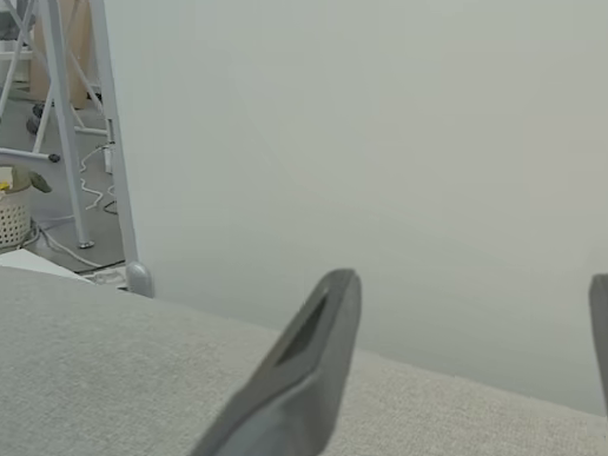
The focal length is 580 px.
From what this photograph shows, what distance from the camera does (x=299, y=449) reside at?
8.3 centimetres

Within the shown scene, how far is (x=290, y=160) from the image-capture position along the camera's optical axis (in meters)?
0.73

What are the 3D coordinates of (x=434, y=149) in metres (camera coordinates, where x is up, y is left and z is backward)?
(0.085, -0.138, -0.615)

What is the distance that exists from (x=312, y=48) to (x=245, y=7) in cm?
9.9

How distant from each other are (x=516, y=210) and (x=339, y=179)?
21.7 centimetres

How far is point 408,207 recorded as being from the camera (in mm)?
655

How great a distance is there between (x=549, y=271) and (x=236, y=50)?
17.61 inches

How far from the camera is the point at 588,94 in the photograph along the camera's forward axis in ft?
1.66

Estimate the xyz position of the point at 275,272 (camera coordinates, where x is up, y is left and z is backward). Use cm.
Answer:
(-6.1, 3.6, -80.6)

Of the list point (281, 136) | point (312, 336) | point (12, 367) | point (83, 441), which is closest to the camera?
point (312, 336)

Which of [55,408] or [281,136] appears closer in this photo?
[55,408]

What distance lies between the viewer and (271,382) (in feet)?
0.28

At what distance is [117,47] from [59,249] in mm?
979

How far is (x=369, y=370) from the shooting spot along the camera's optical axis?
18.29 inches

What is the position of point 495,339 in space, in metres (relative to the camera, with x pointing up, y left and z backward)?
(-0.131, -0.217, -0.639)

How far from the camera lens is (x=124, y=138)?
89.4cm

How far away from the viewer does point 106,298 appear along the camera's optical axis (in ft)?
1.99

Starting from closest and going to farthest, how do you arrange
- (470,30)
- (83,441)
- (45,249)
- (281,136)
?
(83,441) → (470,30) → (281,136) → (45,249)

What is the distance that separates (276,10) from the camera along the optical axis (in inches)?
26.69

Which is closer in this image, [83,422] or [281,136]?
[83,422]

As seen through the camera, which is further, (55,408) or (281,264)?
(281,264)

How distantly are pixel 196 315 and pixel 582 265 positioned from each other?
15.21 inches

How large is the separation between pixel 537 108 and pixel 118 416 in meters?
0.44
